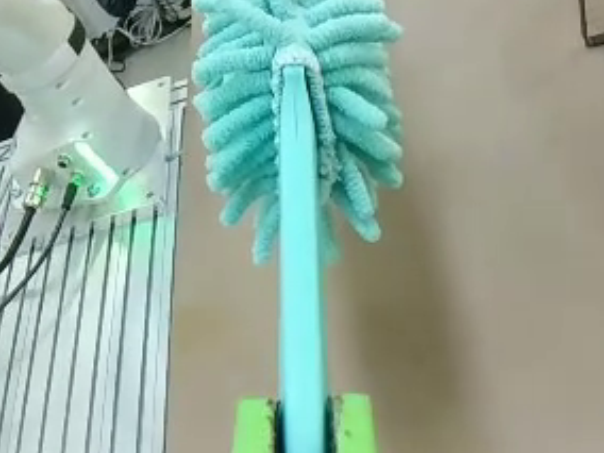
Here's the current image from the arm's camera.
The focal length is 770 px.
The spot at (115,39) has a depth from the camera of 95.3 in.
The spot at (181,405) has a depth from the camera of 22.3 in.
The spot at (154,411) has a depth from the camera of 28.9 in.
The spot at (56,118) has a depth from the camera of 34.3 in.
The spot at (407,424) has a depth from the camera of 19.8 in.
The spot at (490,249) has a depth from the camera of 22.1 in.
